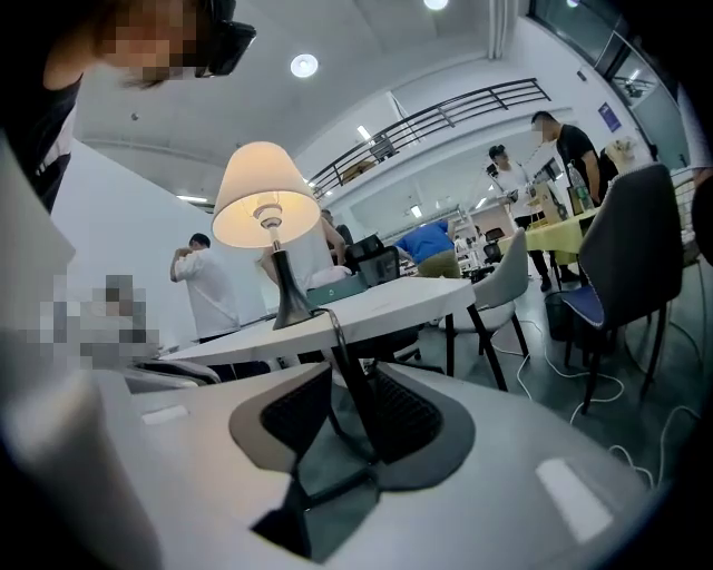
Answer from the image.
Is point (499, 315) out past 1 metre from the camera?
=> No.
Estimate the camera's range to point (489, 252). Measure in metres.
=> Somewhere near 2.28 metres.
How far away from the viewer does point (351, 159) sit, in metres?
=> It's roughly 3.32 metres from the lens.
Depth-wise, which is further back, point (207, 364) or point (432, 140)?
=> Point (432, 140), by depth.
